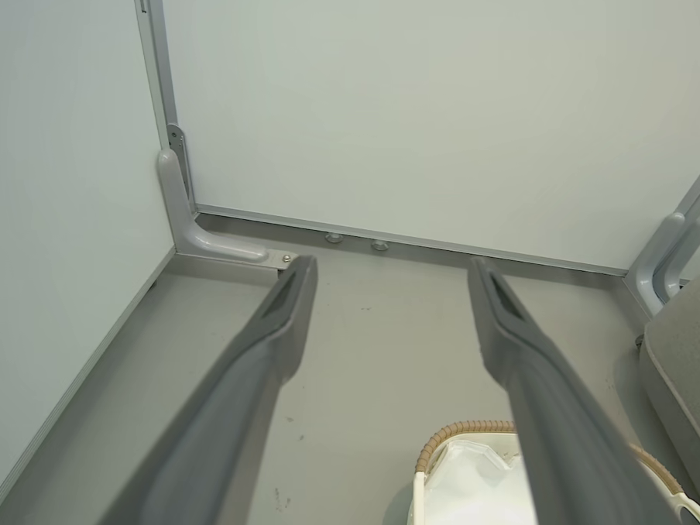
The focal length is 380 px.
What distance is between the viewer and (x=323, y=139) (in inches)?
24.86

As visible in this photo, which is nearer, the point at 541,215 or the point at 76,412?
the point at 76,412

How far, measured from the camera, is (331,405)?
1.767 ft

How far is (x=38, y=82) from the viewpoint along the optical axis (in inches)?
12.35

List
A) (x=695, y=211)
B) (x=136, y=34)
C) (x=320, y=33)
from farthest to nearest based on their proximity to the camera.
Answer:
(x=695, y=211)
(x=320, y=33)
(x=136, y=34)

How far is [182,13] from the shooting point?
0.52 m

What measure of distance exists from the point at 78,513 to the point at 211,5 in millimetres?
632

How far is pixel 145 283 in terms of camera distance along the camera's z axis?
53.8cm

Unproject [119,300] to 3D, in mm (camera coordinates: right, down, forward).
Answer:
(-282, 47, 485)

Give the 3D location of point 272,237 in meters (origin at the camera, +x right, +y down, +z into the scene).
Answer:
(-0.156, -0.052, 0.783)

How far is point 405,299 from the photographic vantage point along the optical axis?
0.71 meters

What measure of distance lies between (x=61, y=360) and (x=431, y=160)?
571mm

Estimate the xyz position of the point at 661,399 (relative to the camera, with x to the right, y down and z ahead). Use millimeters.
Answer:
(465, 207, 524)

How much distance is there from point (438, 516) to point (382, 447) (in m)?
0.12

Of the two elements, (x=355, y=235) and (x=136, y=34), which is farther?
(x=355, y=235)

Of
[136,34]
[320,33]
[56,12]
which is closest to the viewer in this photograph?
[56,12]

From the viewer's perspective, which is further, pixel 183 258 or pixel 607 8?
pixel 183 258

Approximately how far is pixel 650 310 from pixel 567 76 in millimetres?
489

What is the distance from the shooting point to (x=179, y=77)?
0.57 meters

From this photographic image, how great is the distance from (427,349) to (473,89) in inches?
16.69

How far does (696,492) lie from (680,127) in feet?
1.85

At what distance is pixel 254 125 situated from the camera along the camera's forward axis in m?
0.62

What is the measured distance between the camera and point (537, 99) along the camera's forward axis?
567mm
